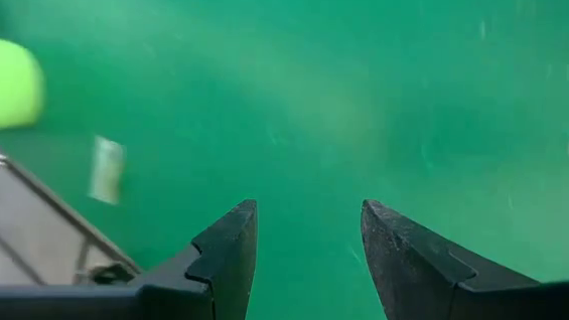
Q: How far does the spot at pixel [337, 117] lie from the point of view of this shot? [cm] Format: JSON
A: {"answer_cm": 26.1}
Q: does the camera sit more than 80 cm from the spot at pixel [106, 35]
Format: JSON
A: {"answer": false}
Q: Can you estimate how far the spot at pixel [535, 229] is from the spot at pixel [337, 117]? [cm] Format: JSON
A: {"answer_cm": 15.4}
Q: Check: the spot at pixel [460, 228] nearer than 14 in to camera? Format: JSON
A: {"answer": true}
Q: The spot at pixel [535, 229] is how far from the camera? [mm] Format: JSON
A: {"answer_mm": 211}
